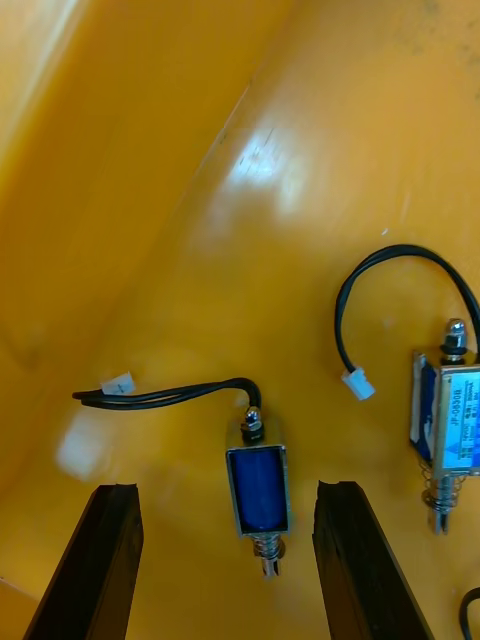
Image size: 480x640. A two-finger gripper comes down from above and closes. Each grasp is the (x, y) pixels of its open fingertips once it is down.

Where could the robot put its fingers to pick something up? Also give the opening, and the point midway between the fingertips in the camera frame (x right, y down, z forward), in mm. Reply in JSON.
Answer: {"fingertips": [[196, 493], [327, 482]], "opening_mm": 38, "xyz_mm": [9, 52, 114]}

